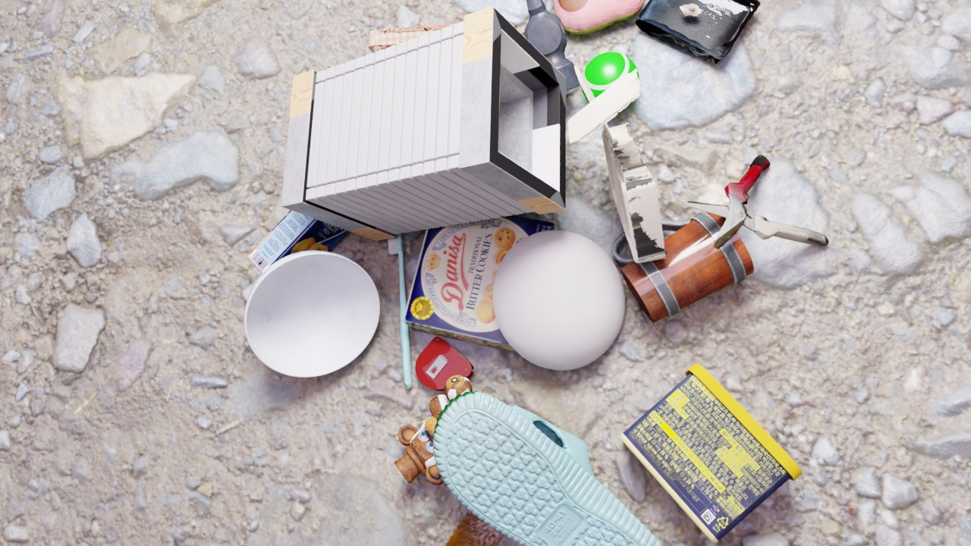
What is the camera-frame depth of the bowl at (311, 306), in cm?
77.1
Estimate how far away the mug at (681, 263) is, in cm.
73.1
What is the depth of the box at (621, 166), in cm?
69.0
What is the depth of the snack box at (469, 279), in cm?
77.2
